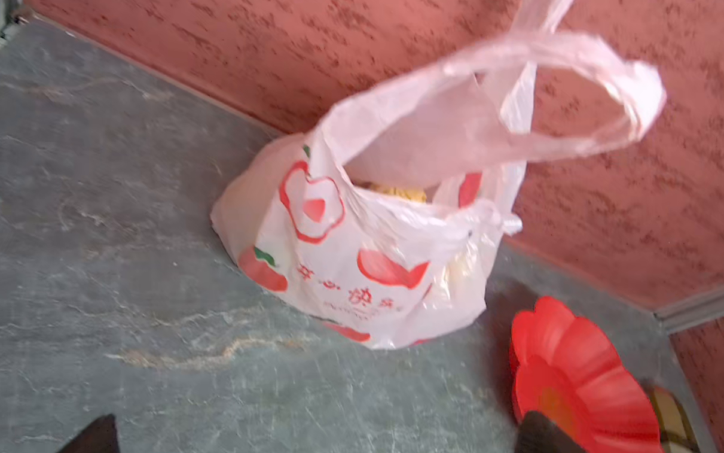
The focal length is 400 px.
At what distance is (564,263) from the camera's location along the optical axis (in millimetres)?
785

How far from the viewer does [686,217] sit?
0.68 meters

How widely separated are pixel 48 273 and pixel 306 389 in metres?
0.24

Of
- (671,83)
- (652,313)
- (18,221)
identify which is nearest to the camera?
(18,221)

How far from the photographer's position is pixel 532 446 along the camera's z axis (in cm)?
9.6

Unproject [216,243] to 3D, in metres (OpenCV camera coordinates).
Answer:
(-0.151, 0.016, 0.401)

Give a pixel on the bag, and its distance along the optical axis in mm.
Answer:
(369,254), 284 mm

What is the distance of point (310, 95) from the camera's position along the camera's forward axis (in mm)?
516

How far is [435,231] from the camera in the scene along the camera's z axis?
0.24m

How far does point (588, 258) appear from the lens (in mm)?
768

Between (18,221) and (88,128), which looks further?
(88,128)

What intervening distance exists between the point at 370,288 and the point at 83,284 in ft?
0.78

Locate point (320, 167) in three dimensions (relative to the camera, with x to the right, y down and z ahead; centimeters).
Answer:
(-2.4, -3.1, 21.9)

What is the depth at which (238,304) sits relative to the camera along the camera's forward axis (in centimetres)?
38.5

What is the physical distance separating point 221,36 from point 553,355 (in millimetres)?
596

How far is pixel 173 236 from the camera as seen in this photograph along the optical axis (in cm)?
37.9

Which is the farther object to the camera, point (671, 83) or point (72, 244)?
point (671, 83)

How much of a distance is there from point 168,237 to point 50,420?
0.16m
